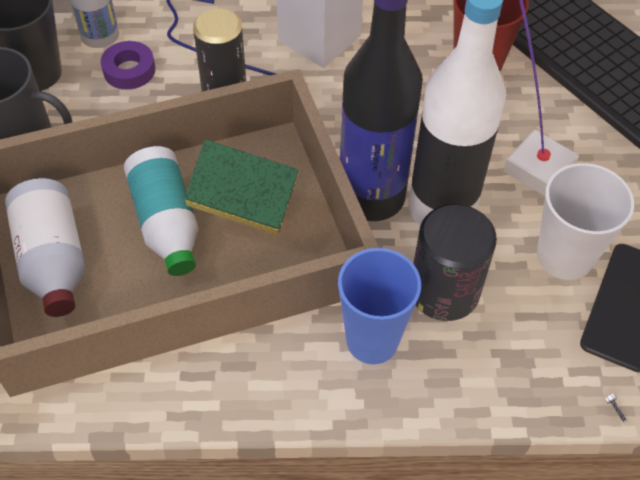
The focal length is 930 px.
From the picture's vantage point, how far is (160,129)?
103.5 cm

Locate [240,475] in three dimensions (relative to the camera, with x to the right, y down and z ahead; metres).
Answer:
(-0.148, 0.438, 1.730)

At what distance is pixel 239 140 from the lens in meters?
1.082

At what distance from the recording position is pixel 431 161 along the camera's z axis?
92.9 centimetres

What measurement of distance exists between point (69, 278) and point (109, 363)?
94mm

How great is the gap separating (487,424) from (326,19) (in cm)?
49.9

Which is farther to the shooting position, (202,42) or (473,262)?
(202,42)

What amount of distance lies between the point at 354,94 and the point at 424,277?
189mm

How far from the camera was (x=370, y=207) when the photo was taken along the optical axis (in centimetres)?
100.3

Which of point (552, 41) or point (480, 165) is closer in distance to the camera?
point (480, 165)

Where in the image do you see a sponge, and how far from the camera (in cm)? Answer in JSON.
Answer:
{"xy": [241, 186], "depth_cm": 94.4}

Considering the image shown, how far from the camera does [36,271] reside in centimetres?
91.5

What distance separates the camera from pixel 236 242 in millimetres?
1004

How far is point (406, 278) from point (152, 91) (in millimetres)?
437

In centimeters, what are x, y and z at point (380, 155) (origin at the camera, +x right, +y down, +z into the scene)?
(6.0, -8.4, 92.9)

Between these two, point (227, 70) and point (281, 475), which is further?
point (281, 475)

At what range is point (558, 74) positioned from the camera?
1133 mm

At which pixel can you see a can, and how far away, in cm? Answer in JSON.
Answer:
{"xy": [453, 260], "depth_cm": 86.7}

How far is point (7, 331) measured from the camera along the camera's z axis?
91.3 centimetres
